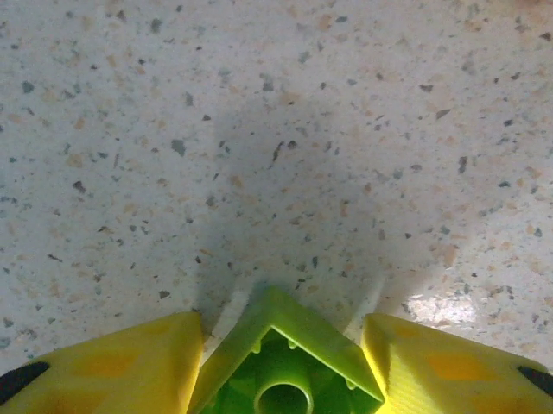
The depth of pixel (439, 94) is 8.3 cm.
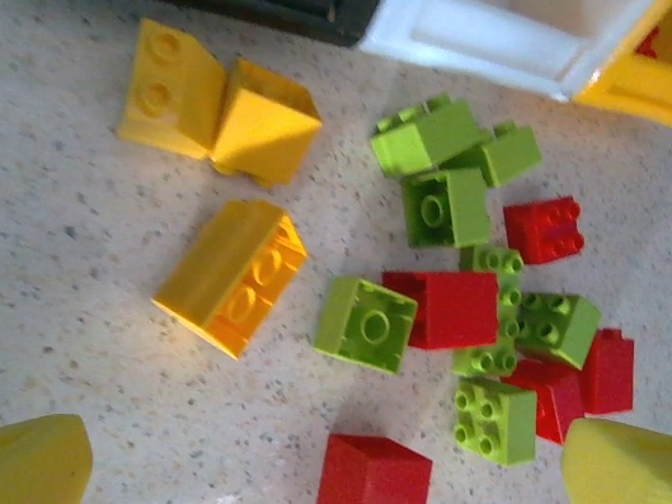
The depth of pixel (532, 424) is 22.4 cm.
